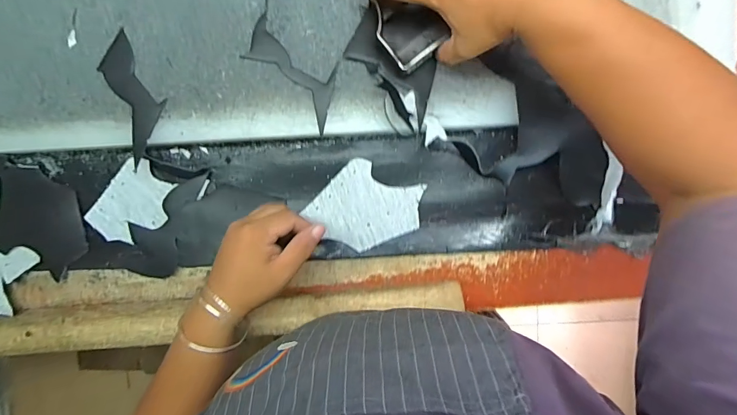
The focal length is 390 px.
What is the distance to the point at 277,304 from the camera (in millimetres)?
443

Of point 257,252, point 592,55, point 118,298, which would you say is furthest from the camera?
point 118,298

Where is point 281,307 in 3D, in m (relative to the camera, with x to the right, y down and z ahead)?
(-0.098, 0.112, 0.442)

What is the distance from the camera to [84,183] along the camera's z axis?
47.0cm

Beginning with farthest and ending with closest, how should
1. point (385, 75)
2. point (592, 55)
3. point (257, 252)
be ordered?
1. point (385, 75)
2. point (257, 252)
3. point (592, 55)

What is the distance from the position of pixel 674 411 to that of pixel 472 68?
0.346 metres

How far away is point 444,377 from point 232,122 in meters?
0.341

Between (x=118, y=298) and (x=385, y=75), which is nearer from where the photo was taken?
(x=385, y=75)

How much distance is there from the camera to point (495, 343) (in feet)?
0.882

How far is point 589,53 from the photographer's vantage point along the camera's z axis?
298 mm

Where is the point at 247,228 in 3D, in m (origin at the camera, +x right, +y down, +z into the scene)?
(-0.109, 0.019, 0.353)

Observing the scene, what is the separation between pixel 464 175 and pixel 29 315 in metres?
0.537

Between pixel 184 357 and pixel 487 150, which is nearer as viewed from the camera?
pixel 184 357

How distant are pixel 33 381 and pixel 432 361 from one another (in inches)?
65.68

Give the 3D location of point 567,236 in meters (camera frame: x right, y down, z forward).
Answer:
(0.233, 0.033, 0.459)

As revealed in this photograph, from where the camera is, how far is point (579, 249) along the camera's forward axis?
1.497ft

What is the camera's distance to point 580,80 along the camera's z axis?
30.8 cm

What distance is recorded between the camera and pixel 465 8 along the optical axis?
0.337 m

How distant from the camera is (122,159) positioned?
1.534 feet

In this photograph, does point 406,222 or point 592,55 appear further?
point 406,222

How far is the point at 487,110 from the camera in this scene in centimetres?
43.4

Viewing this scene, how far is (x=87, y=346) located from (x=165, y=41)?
0.345 m

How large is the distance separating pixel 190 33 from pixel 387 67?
21.9 centimetres
